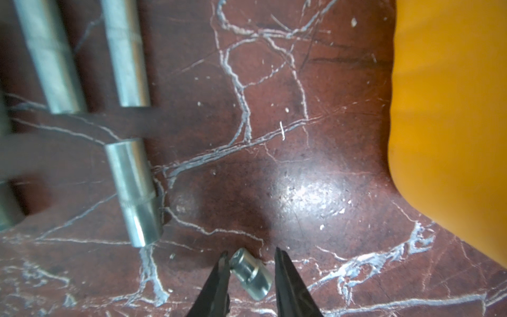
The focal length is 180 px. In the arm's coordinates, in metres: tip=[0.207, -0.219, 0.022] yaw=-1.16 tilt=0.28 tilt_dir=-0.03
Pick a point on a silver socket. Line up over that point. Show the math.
Silver socket: at (125, 152)
Where the gripper would land: (250, 243)
Gap right in the picture: about -0.056 m
Gap up in the picture: about 0.055 m
Picture right, in the arm's axes = (cos(yaw), sin(yaw)) = (cos(-1.16), sin(-1.16)) = (0.399, -0.917)
Picture up, in the arm's axes = (-sin(yaw), cos(yaw)) = (0.917, 0.399)
Move = gap right * picture right + gap up * picture up = -0.056 * (0.399, -0.917) + 0.055 * (0.917, 0.399) = (0.028, 0.073) m
Target = tip + move = (0.207, -0.219) + (0.028, 0.073) = (0.235, -0.146) m
Distance to move = sqrt(0.028^2 + 0.073^2) = 0.078 m
Lined up already (within 0.02 m)? 0.078 >= 0.02, so no
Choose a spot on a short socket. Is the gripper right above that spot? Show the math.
Short socket: at (254, 276)
Where the gripper would land: (250, 243)
Gap right in the picture: about 0.000 m
Gap up in the picture: about -0.012 m
Picture right, in the arm's axes = (cos(yaw), sin(yaw)) = (cos(-1.16), sin(-1.16)) = (0.399, -0.917)
Picture up, in the arm's axes = (-sin(yaw), cos(yaw)) = (0.917, 0.399)
Move = gap right * picture right + gap up * picture up = 0.000 * (0.399, -0.917) + (-0.012) * (0.917, 0.399) = (-0.011, -0.005) m
Target = tip + move = (0.207, -0.219) + (-0.011, -0.005) = (0.196, -0.224) m
Distance to move = sqrt((-0.011)^2 + (-0.005)^2) = 0.012 m
Lined up (within 0.02 m)? 0.012 < 0.02, so yes
